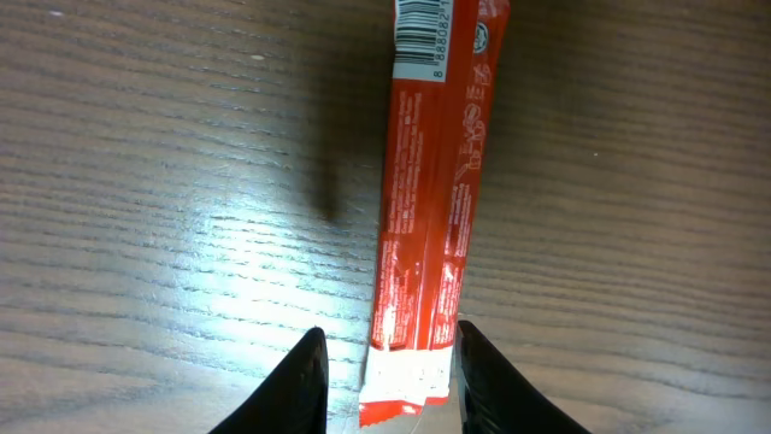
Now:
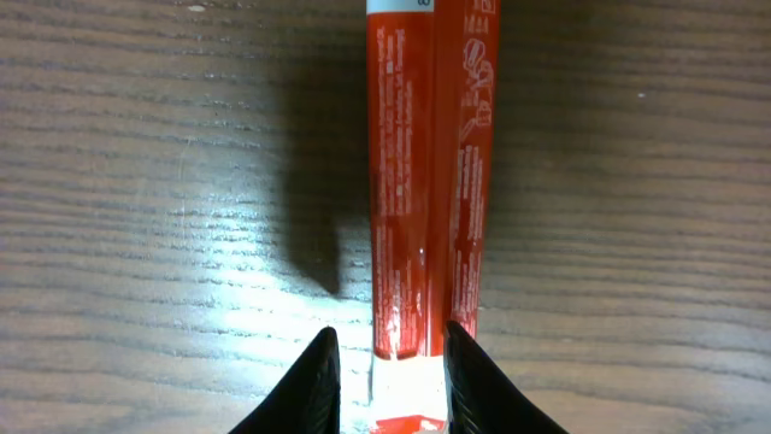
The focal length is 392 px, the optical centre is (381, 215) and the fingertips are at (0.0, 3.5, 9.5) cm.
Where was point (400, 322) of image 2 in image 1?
[395, 320]
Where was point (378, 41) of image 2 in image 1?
[401, 100]
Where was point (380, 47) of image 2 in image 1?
[401, 104]
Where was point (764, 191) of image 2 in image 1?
[684, 235]
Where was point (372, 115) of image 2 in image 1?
[390, 153]
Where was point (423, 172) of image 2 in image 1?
[425, 202]
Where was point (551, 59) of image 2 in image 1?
[529, 121]
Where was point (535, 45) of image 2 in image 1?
[518, 109]
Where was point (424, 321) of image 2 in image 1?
[414, 320]
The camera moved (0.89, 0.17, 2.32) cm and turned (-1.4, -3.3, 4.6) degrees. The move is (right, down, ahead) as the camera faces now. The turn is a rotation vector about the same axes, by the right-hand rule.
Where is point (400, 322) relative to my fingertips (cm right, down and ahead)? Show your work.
In image 1: (395, 320)
Lens distortion: small
With the camera's turn undone = (395, 320) rotated by (1.4, 3.3, -4.6) degrees = (425, 308)
Shift in x = 425 - 400 = 25 px
Pixels from centre = 425 - 381 = 44 px
Depth = (focal length * move right - pixels from centre * move ahead) / shift = (392 * 0.89 - 44 * 2.32) / 25 = (348.88 - 102.08) / 25 = 246.8 / 25 = 9.9 cm
Right of the camera = (x - centre x) * depth / focal length = (400 - 381) * 9.9 / 392 = 0.5 cm
Down from the camera = (y - centre y) * depth / focal length = (322 - 215) * 9.9 / 392 = 2.7 cm
From the fingertips = (right, down, depth) - fingertips = (0.5, 2.7, 9.9) - (0.0, 3.5, 9.5) = (0.5, -0.8, 0.4) cm
Is that point where the fingertips would close? maybe
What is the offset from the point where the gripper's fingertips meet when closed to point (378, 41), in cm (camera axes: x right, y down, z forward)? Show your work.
In image 1: (401, 100)
Lens distortion: small
With the camera's turn undone = (401, 100) rotated by (1.4, 3.3, -4.6) degrees = (414, 87)
Shift in y = 87 - 41 = 46 px
Pixels from centre = 87 - 215 = -128 px
Depth = (focal length * move down - pixels from centre * move ahead) / shift = (392 * 0.17 - (-128) * 2.32) / 46 = (66.64 - (-296.96)) / 46 = 363.6 / 46 = 7.9 cm
Right of the camera = (x - centre x) * depth / focal length = (378 - 381) * 7.9 / 392 = -0.1 cm
Down from the camera = (y - centre y) * depth / focal length = (41 - 215) * 7.9 / 392 = -3.5 cm
From the fingertips = (right, down, depth) - fingertips = (-0.1, -3.5, 7.9) - (0.0, 3.5, 9.5) = (-0.1, -7.0, -1.6) cm
Is that point where the fingertips would close? no
